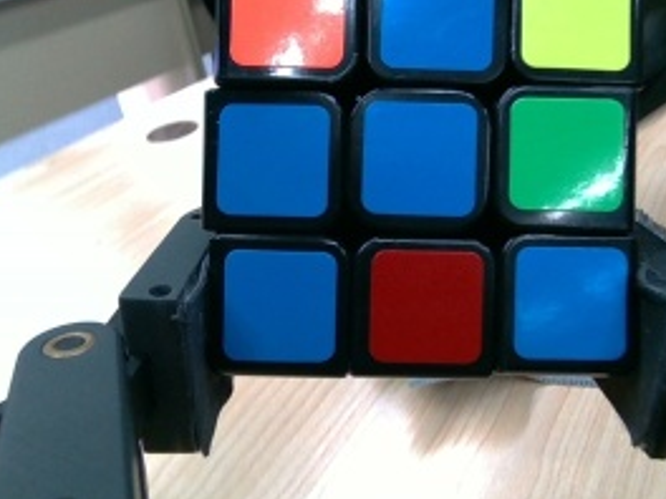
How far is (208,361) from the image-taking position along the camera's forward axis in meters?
0.081

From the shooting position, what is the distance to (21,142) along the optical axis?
1.524 metres

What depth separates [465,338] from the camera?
0.077 metres

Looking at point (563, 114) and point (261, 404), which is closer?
point (563, 114)

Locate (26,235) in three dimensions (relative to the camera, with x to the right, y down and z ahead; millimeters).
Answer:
(-214, -10, 385)

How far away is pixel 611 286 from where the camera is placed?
0.248 feet

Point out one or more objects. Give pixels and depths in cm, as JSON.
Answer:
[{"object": "puzzle cube", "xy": [425, 157], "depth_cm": 7.7}]

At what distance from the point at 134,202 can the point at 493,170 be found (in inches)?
14.46

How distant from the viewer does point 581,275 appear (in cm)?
7.5

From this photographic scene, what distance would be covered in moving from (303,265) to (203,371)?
0.021 meters

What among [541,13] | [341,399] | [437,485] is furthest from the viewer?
[341,399]

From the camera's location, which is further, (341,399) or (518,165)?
(341,399)

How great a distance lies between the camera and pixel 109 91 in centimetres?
170.2

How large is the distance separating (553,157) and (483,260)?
0.018 metres

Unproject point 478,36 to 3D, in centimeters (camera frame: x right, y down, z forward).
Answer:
(2.0, -3.0, 7.5)

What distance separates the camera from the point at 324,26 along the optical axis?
7.6 centimetres

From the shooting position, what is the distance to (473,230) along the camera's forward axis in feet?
0.260

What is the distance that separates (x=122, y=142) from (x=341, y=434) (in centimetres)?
38.8
